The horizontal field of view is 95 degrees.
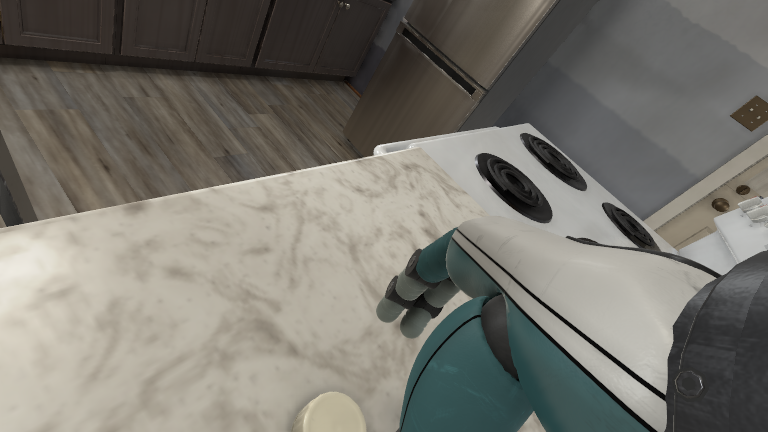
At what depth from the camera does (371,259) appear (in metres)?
0.318

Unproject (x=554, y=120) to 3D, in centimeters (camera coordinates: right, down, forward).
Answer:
(101.5, -56.9, 209.0)

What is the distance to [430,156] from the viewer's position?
1.866 feet

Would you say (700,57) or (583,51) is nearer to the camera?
(700,57)

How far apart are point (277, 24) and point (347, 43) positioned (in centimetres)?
61.5

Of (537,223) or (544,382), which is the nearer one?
(544,382)

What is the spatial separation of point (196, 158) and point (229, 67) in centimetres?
84.0

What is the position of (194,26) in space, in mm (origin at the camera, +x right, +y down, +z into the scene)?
(-893, -893, 1654)

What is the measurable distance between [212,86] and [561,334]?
2.222m

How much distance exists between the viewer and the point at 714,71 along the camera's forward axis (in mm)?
1654

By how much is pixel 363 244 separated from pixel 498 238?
22.9 cm

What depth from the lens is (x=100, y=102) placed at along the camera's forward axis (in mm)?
1451

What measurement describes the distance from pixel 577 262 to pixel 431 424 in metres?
0.052

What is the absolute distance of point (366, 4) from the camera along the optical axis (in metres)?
2.302

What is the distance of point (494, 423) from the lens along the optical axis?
8.1 cm

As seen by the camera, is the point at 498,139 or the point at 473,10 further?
the point at 473,10

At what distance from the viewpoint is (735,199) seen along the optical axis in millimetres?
1732

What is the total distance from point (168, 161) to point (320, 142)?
865 millimetres

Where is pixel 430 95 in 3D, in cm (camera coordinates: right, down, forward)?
(23.9, -62.0, 180.7)

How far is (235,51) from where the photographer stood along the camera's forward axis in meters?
1.909

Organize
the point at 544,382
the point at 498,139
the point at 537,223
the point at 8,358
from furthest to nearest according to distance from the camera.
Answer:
1. the point at 498,139
2. the point at 537,223
3. the point at 8,358
4. the point at 544,382

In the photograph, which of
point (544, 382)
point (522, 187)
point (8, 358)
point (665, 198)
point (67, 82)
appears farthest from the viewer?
point (665, 198)

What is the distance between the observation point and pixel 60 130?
1270 millimetres
